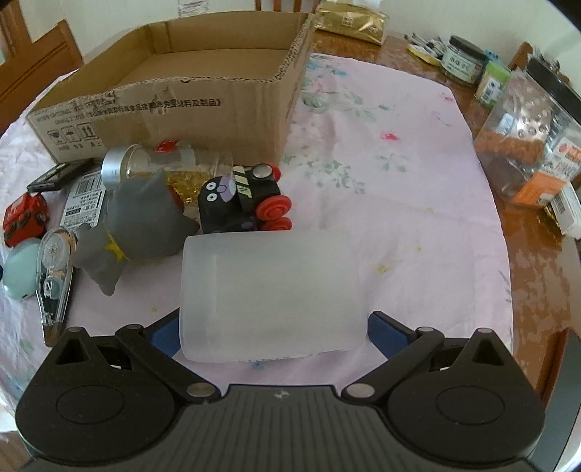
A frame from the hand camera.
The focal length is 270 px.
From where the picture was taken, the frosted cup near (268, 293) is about 11.8 cm away.
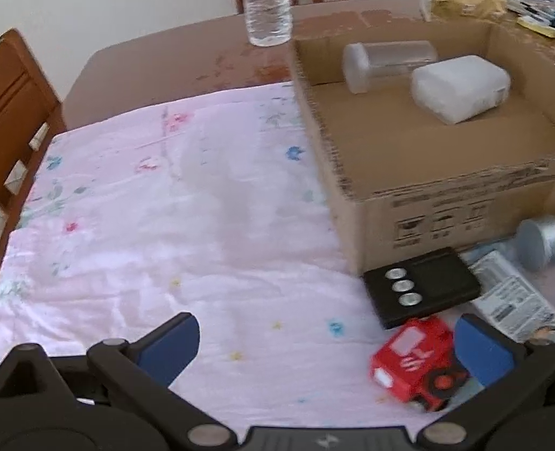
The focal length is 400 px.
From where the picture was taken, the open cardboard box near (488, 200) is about 22.9 cm away.
